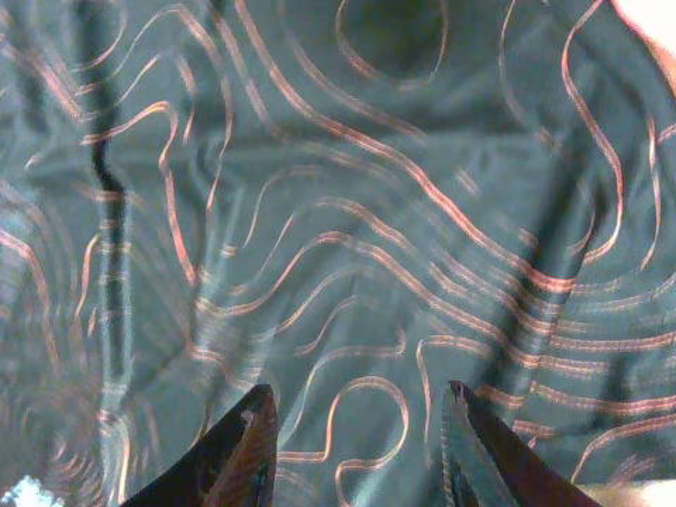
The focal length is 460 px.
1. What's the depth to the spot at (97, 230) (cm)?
26.0 cm.
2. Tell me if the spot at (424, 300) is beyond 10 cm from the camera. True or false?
True.
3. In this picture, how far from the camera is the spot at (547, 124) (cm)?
16.1 cm.
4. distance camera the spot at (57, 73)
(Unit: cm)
23.6 cm.
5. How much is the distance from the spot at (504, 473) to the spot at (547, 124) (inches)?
5.4 in.
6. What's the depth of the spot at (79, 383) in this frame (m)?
0.311 m.
